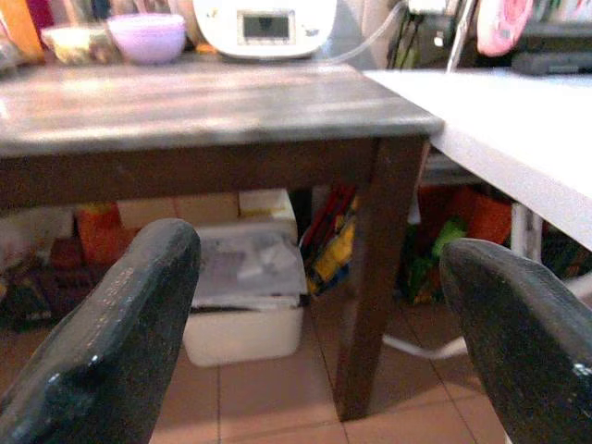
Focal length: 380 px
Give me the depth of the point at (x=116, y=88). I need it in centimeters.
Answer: 55.5 cm
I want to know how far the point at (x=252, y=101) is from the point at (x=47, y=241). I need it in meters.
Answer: 0.836 m
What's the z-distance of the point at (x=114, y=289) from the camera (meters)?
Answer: 0.066 m
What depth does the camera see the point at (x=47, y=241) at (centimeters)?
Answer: 101.2 cm
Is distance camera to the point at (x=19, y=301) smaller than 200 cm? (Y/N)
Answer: Y
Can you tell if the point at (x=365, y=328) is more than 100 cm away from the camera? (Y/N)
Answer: N
